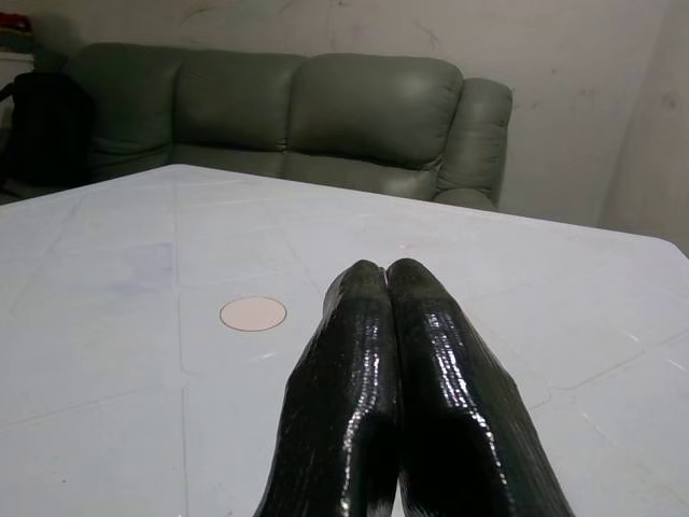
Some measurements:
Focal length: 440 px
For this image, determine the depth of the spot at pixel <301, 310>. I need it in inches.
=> 13.2 in
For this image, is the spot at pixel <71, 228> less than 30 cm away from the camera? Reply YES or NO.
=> NO
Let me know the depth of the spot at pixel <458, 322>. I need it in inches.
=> 2.7 in
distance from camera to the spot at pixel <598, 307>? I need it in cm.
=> 38.2 cm
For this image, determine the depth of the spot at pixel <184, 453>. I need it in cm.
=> 20.5 cm
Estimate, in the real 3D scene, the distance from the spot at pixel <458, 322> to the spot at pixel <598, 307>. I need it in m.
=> 0.375 m
